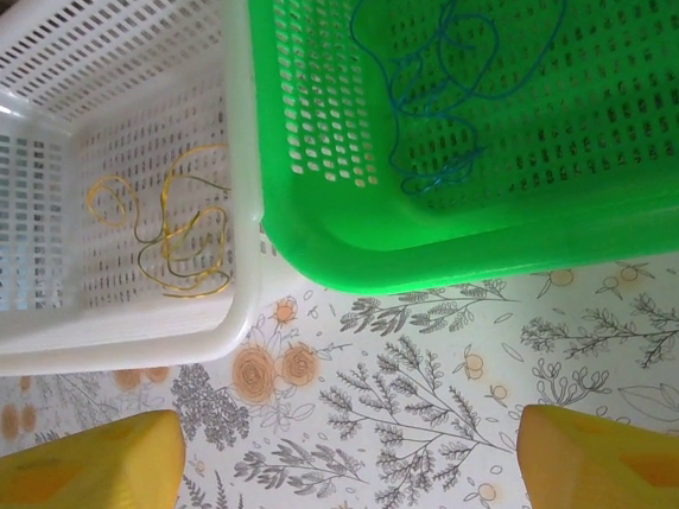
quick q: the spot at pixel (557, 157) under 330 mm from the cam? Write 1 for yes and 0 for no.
1
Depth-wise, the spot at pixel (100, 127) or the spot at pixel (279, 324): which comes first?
The spot at pixel (279, 324)
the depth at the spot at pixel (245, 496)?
333 mm
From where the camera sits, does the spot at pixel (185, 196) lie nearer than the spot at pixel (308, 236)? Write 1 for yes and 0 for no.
0
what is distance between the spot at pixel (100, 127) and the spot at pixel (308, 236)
337 mm
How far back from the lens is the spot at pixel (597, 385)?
226 mm
